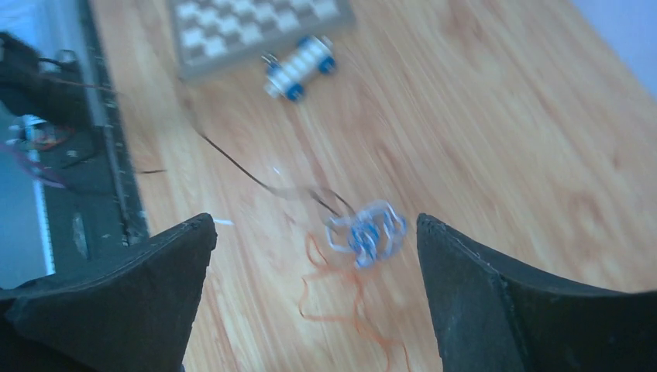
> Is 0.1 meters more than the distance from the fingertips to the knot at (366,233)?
no
